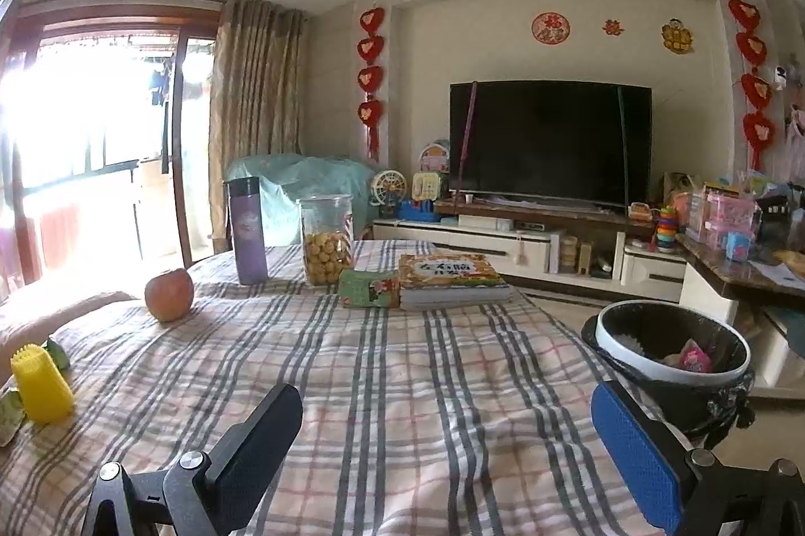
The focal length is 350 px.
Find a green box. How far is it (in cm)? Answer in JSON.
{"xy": [369, 288], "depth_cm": 48.6}
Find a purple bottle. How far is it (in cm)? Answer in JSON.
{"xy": [247, 231], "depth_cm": 55.3}
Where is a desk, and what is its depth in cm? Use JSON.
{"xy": [442, 405], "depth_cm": 29.0}
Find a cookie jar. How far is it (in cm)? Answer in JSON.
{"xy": [327, 240], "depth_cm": 56.6}
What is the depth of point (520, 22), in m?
1.775
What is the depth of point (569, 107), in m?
1.666
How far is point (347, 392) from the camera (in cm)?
30.6
